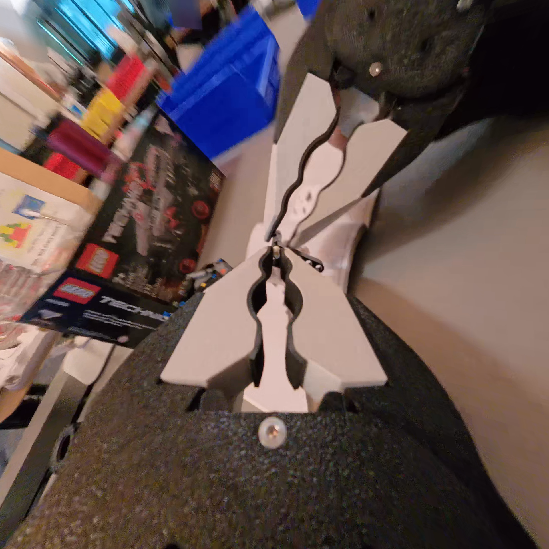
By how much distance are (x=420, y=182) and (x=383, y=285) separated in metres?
0.106

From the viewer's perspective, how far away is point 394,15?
0.113m

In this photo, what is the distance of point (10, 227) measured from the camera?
0.303m

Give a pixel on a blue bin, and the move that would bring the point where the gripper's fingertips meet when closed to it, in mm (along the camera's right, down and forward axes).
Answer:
(226, 98), offset (-79, -271, 221)

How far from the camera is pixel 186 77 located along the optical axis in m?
0.529

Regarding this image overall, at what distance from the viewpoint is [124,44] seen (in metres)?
4.199

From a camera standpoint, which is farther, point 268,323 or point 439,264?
point 268,323

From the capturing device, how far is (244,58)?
48.5cm

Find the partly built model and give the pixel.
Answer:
(208,270)

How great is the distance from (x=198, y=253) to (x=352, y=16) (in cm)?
30.7

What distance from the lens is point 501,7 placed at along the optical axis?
14.4 cm

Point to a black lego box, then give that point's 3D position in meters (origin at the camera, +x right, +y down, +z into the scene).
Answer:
[148, 214], at (-0.163, -0.078, 0.298)

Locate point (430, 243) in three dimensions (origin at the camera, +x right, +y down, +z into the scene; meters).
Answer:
(0.127, -0.025, 0.187)

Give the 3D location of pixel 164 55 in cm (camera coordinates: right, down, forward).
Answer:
(-176.3, -352.0, 369.4)

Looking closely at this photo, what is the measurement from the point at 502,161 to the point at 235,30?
53.6 centimetres

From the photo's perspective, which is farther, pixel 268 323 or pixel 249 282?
pixel 268 323

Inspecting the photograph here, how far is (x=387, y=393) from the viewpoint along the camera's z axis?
2.43 inches

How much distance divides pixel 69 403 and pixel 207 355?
0.489 metres

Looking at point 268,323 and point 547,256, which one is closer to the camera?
point 547,256

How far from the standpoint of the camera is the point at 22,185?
0.317 m

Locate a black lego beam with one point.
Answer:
(312, 261)
